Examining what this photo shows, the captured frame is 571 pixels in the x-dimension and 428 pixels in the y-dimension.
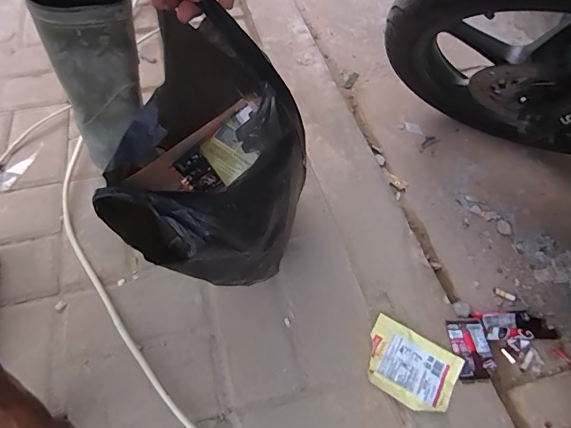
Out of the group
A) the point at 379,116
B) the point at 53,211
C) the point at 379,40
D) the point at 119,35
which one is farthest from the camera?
the point at 379,40

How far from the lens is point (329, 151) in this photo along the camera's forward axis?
0.765 m

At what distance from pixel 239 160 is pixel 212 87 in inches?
4.46

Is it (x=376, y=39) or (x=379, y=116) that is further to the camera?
(x=376, y=39)

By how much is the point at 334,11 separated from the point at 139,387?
91.6cm

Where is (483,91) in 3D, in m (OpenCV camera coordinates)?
(0.304, -0.189, 0.633)

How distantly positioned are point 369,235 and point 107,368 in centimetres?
43.1

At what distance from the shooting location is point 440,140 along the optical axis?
0.797 metres

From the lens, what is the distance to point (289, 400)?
549mm

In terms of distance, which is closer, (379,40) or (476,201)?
(476,201)

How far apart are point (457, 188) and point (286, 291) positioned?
362 millimetres

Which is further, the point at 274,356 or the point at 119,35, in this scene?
the point at 274,356

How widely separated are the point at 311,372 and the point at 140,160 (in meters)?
0.357

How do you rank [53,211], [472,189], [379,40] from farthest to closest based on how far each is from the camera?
[379,40], [472,189], [53,211]

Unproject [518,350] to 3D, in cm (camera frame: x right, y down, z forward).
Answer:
(32.0, 18.7, 59.2)

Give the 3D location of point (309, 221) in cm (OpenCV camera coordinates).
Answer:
(4.0, 1.1, 69.1)

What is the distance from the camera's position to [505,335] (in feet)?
1.957

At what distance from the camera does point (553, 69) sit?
0.534 m

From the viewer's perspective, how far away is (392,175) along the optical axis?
2.477 feet

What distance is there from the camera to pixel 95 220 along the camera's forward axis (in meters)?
0.660

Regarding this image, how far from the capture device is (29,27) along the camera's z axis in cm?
91.9

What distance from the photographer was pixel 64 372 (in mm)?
551

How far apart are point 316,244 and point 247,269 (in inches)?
8.83
